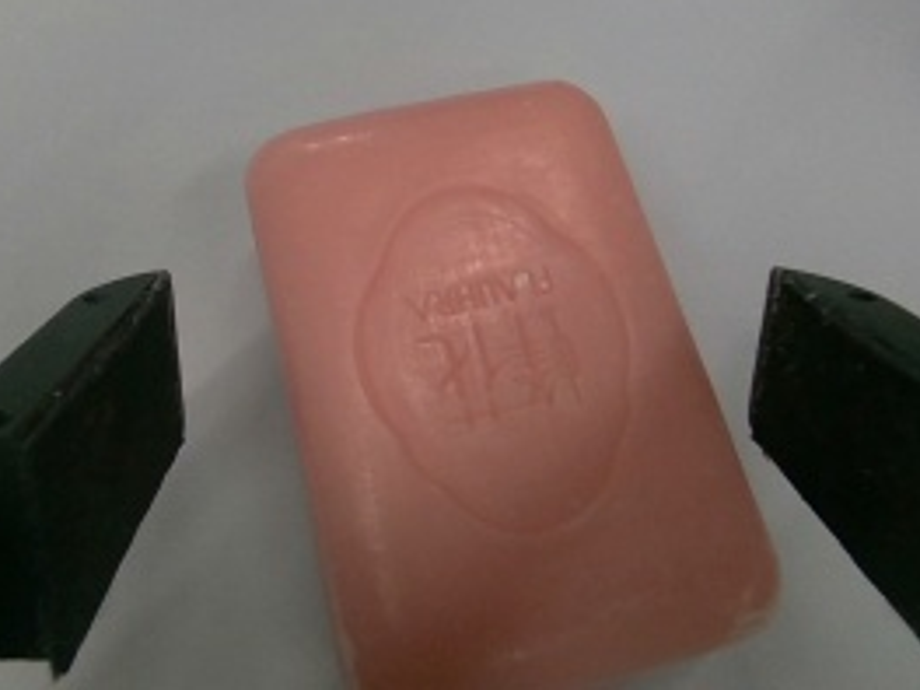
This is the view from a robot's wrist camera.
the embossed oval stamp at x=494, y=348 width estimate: 3.5 cm
